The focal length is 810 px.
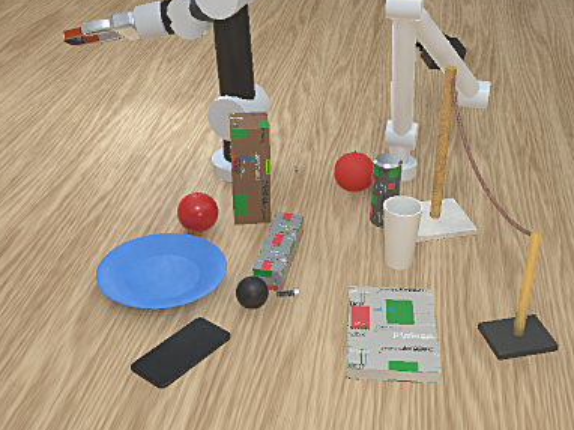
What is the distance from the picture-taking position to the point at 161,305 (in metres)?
1.29

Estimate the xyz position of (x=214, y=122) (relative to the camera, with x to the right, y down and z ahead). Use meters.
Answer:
(-0.145, -0.183, 1.608)

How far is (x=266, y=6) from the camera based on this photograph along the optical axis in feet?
8.73

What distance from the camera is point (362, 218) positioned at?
5.059ft

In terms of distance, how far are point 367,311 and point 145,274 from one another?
0.39 m

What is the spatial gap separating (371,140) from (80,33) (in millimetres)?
668

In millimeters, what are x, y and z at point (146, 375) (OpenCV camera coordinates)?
(-201, 229, 1169)

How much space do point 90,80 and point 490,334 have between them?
4.335ft

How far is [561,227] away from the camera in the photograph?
1515 millimetres

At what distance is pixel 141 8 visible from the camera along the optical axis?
1.65 meters

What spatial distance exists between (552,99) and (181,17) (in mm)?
971

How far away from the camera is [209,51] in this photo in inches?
90.61

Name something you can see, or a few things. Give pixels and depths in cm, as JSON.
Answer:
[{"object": "plate", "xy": [161, 271], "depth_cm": 139.1}, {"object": "book", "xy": [392, 336], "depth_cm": 122.0}, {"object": "box", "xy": [250, 167], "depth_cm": 146.2}]

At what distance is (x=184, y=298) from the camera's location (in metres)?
1.31

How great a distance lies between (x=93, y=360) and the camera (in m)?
1.21
